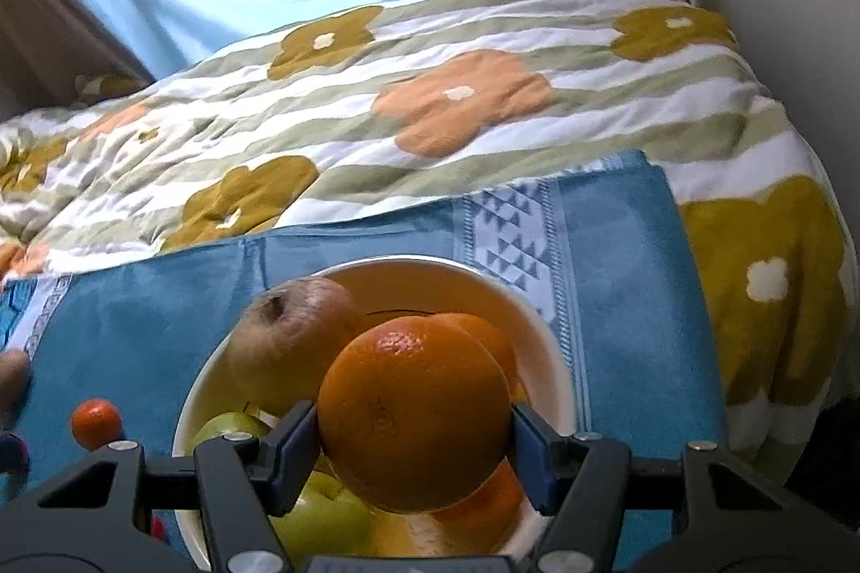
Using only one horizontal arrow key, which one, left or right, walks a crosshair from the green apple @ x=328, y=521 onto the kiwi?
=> Left.
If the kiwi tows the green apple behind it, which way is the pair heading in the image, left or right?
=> Left.
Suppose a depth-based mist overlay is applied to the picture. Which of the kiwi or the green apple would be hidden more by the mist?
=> The kiwi.
